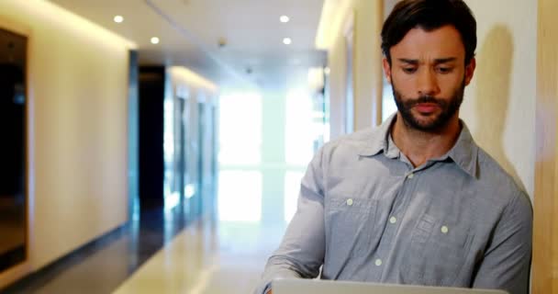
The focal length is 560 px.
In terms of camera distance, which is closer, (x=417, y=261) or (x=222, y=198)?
(x=417, y=261)

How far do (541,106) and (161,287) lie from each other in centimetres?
511

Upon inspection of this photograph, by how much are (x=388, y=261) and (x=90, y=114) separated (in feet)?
23.0

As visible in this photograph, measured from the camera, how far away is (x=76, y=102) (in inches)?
284

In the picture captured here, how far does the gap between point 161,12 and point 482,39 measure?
5225mm

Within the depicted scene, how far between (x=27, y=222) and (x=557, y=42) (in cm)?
568

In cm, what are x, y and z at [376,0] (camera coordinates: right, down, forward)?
(68, -101, 385)

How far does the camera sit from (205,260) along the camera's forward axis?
689 cm

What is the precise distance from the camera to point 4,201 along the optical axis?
5.21m

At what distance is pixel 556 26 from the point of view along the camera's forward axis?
1.13 meters

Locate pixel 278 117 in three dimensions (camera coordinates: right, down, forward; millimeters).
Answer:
(-21, -1391, 26000)

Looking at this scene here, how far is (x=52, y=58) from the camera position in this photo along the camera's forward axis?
21.4 ft

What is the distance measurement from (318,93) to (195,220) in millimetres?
5609

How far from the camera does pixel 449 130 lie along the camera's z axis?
1421 mm

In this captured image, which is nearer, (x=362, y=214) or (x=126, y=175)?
(x=362, y=214)

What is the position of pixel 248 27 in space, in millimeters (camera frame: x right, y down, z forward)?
(-416, -1622, 7551)

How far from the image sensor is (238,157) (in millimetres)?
26281

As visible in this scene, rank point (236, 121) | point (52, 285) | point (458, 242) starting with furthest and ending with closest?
point (236, 121), point (52, 285), point (458, 242)

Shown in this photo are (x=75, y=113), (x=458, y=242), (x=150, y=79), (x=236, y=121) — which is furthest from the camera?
(x=236, y=121)

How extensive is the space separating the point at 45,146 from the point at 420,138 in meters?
5.63

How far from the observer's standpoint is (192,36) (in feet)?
26.8

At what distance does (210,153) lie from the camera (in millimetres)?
18438
